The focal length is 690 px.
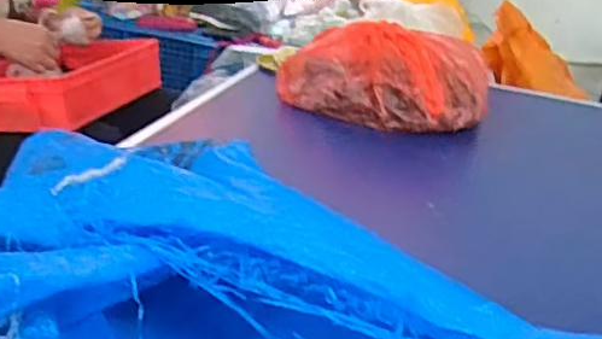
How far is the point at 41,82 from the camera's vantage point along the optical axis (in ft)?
3.78

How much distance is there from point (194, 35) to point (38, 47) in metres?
0.47

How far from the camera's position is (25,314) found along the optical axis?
0.47 m

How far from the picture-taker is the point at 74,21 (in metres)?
1.29

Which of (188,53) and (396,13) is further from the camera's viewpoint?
(188,53)

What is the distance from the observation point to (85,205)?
563 millimetres

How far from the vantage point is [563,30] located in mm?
2166

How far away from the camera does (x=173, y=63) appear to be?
1.63 m

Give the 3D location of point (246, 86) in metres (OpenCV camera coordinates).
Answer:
(-0.096, -0.147, 1.213)

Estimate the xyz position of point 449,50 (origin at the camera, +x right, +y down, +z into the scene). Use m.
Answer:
(0.247, -0.199, 1.141)

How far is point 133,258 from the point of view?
1.662 ft

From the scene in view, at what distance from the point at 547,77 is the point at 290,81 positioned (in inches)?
26.87

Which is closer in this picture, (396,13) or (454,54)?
(454,54)

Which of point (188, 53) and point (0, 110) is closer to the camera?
point (0, 110)

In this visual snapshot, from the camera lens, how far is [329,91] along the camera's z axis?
1158 mm

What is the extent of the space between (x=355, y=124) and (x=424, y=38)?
7.20 inches

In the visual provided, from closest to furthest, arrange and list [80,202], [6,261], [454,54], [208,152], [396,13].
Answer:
[6,261] < [80,202] < [208,152] < [454,54] < [396,13]

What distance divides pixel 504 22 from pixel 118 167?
1.25m

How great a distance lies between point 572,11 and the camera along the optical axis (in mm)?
2142

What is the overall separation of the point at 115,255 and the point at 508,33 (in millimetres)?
1318

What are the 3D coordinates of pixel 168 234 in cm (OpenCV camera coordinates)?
(-10.2, 5.0, 52.6)

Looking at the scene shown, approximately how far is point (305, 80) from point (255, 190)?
54.9 centimetres

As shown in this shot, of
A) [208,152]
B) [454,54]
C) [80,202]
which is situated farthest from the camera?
[454,54]
